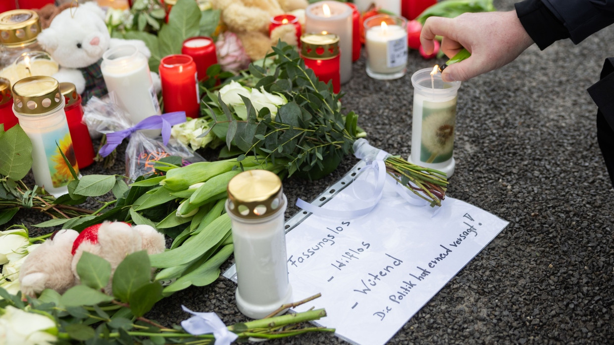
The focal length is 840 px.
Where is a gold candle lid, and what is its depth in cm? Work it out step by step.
Position in the image: (255, 194)
Edges: (228, 198), (282, 189)
Span in pixels = √((282 − 228)² + (198 − 189)²) = 55 px
Real span ≈ 5.9 cm
Distance = focal length × real span / span in pixels = 840 × 5.9 / 55 = 90.1 cm
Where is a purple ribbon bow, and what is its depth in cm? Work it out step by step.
Position in the image: (144, 125)
Edges: (98, 151), (184, 114)
Span in pixels = √((184 − 98)² + (151 − 114)²) = 94 px
Real span ≈ 13.5 cm
Distance = focal length × real span / span in pixels = 840 × 13.5 / 94 = 120.6 cm
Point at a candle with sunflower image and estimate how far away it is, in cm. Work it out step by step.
Position in the image: (46, 131)
Edges: (32, 77), (61, 194)
Span in pixels = √((61 − 32)² + (194 − 77)²) = 121 px
Real span ≈ 16.1 cm
Distance = focal length × real span / span in pixels = 840 × 16.1 / 121 = 111.8 cm
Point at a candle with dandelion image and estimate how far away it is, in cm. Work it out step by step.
Position in the image: (434, 120)
Edges: (432, 69), (434, 168)
Span in pixels = √((434 − 432)² + (168 − 69)²) = 99 px
Real span ≈ 13.6 cm
Distance = focal length × real span / span in pixels = 840 × 13.6 / 99 = 115.4 cm
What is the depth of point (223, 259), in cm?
103.0
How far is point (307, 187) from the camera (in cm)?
119.5
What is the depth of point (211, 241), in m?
1.020
